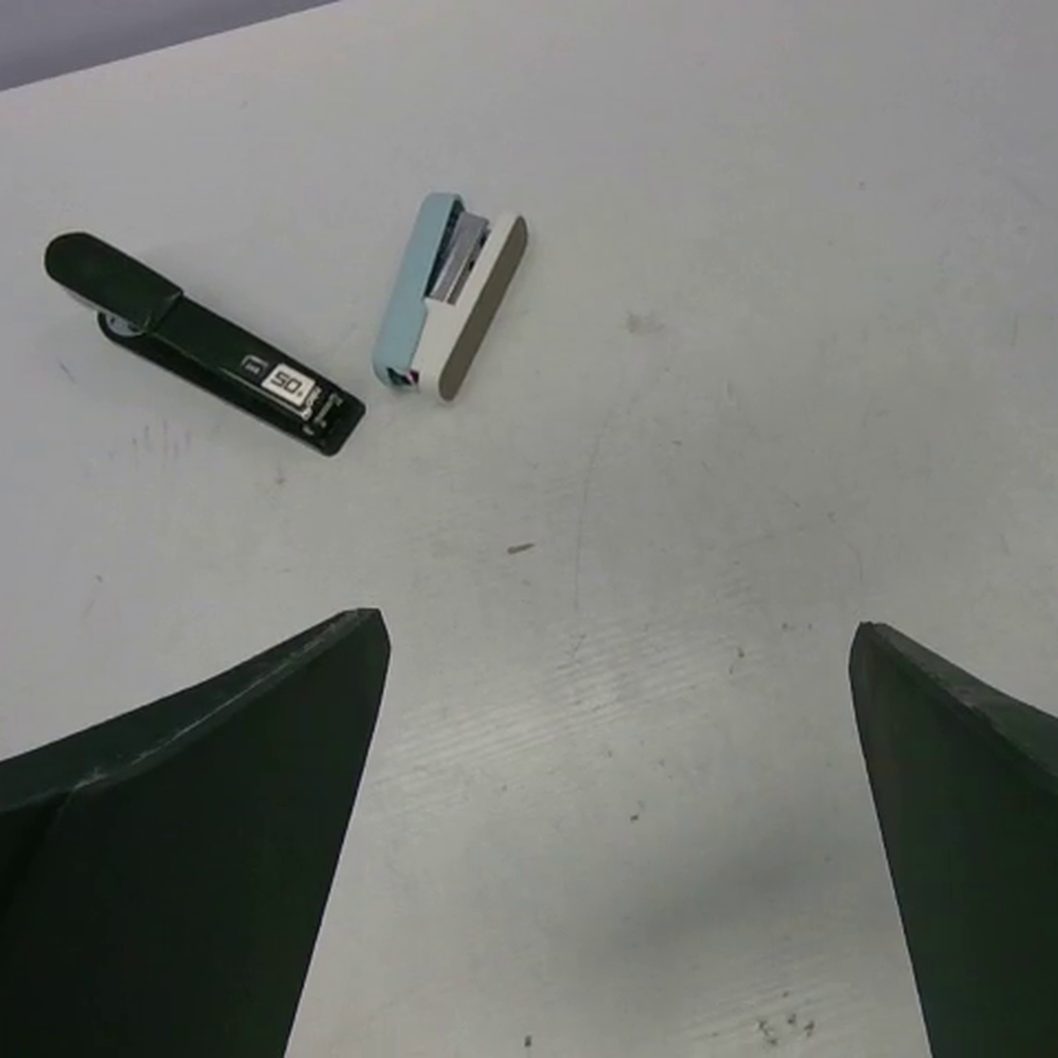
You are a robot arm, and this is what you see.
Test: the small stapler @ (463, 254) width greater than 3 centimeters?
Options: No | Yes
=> Yes
